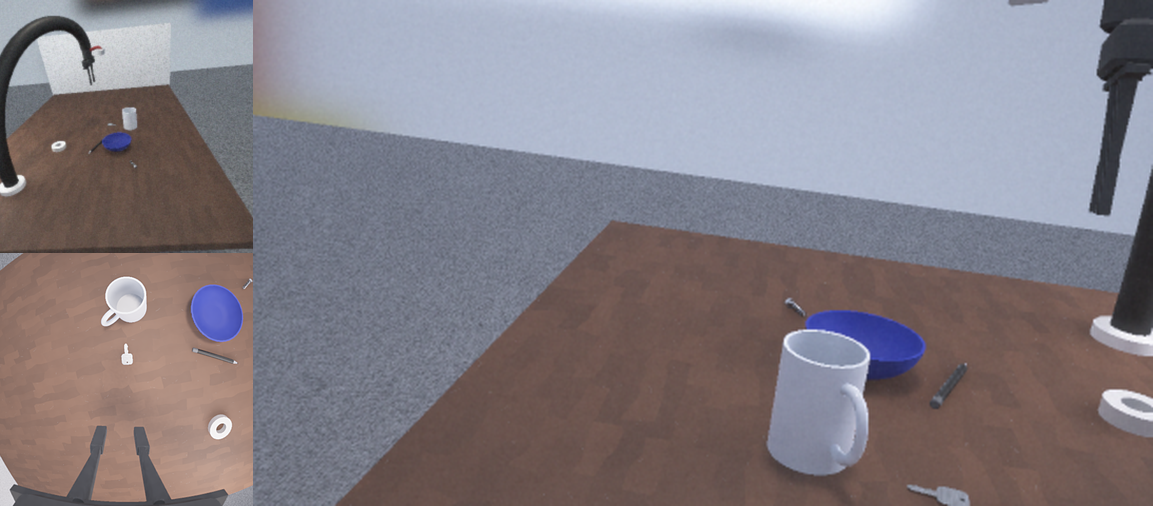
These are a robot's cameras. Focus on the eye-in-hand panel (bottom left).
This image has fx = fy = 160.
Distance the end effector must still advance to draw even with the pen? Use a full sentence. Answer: Moving straight along its axis, the tool tip reaches the level of the pen after 21 cm.
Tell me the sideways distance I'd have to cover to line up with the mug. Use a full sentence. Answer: The horizontal offset in the image from the tool tip to the mug is 1 cm right.
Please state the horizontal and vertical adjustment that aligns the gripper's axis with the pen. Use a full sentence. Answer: Depth aside, aligning with the pen needs a move of 22 cm right and 8 cm up.
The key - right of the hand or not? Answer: Yes
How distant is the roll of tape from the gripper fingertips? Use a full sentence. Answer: The distance separating the roll of tape from the fingertips is 37 cm.
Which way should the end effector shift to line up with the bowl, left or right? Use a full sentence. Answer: From the hand's current position, the bowl is to the right.
